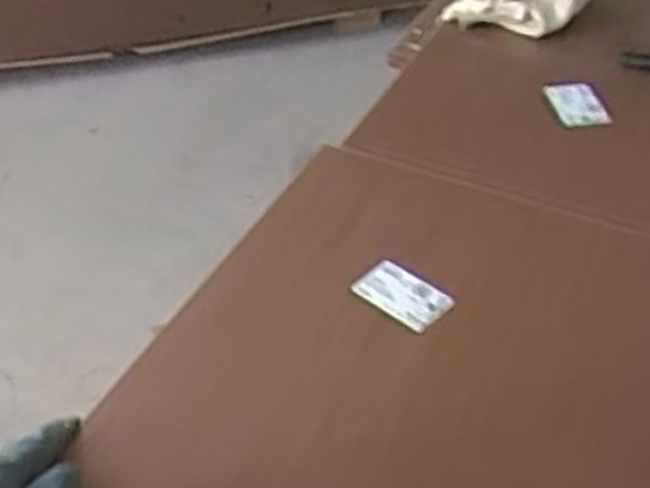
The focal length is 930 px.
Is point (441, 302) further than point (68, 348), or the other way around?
point (68, 348)

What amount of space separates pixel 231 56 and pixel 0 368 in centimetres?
112.8

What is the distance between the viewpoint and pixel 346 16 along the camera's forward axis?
261.8 centimetres

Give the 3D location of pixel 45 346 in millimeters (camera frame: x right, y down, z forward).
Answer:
(-526, 193, 1727)

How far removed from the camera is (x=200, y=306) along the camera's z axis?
0.628m

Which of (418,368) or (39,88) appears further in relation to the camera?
(39,88)

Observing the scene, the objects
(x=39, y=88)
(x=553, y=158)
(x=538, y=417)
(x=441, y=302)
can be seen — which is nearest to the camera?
(x=538, y=417)

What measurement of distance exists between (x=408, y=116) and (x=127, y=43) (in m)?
1.765

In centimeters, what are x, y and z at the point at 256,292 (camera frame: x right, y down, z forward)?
(-4.9, 3.4, 65.2)

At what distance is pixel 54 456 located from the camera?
0.543 m

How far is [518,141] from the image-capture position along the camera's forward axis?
847 millimetres

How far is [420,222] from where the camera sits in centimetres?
72.9

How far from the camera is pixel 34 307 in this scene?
6.367ft

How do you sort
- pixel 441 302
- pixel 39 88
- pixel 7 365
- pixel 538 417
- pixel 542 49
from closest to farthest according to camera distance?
pixel 538 417 → pixel 441 302 → pixel 542 49 → pixel 7 365 → pixel 39 88

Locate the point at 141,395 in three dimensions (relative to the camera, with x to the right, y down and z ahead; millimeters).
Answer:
(-117, 97, 588)

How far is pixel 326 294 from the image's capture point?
66.8 centimetres

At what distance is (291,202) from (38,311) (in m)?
1.349

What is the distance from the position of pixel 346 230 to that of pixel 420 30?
0.387 m

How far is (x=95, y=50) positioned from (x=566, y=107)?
69.65 inches

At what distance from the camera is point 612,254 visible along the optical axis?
69.9 centimetres

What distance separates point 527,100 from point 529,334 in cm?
32.3

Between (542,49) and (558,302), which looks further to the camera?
(542,49)

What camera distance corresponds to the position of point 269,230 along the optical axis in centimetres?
69.2
